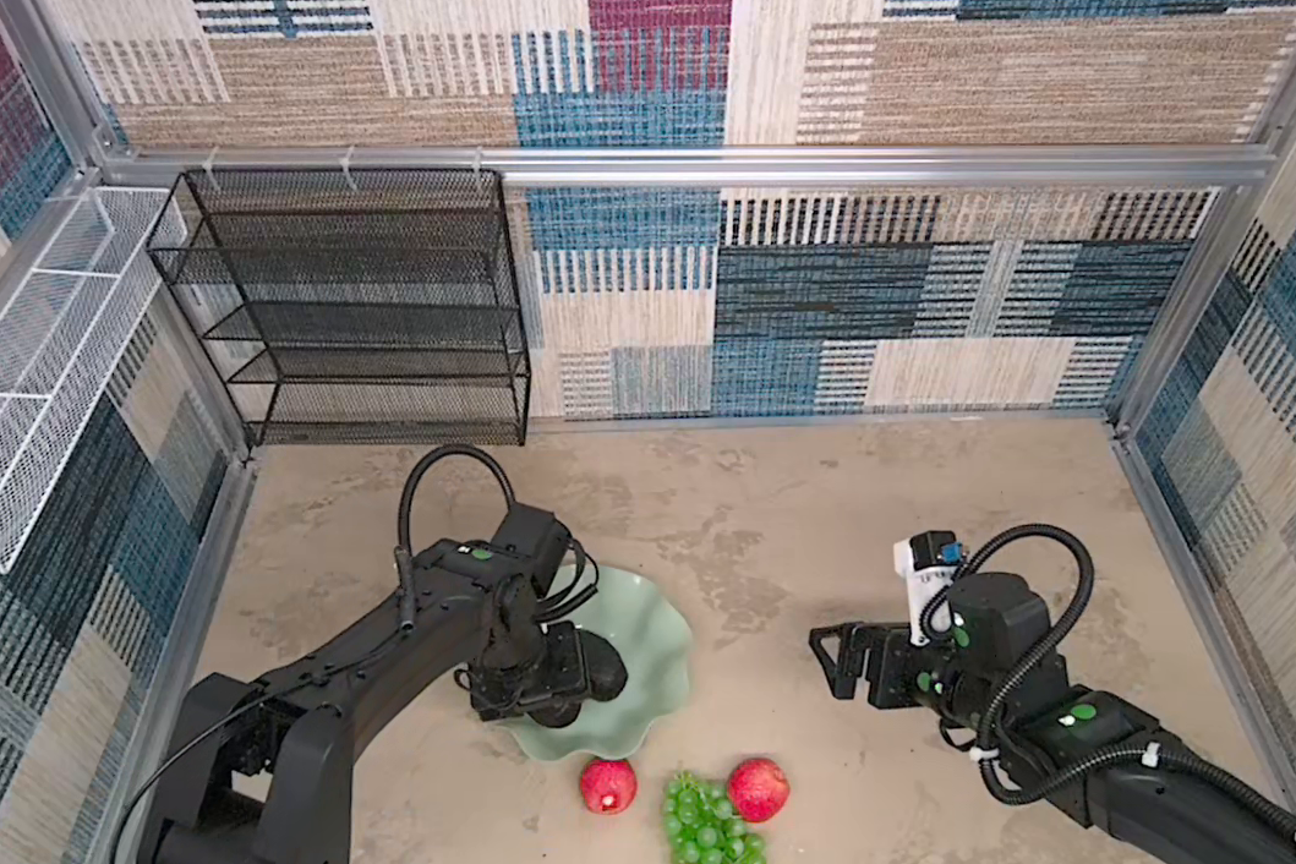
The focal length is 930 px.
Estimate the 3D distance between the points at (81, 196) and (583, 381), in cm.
57.9
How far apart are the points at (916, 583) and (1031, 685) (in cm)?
14.4
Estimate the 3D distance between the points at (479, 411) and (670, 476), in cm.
27.7
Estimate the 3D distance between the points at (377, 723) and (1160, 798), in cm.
46.8
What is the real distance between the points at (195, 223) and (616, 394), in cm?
52.9
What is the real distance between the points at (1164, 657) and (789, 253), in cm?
61.1
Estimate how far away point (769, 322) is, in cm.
116.1
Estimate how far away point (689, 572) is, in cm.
108.7
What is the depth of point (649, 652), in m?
0.991
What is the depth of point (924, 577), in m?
0.770
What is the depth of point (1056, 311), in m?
1.155
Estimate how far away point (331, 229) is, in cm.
105.0
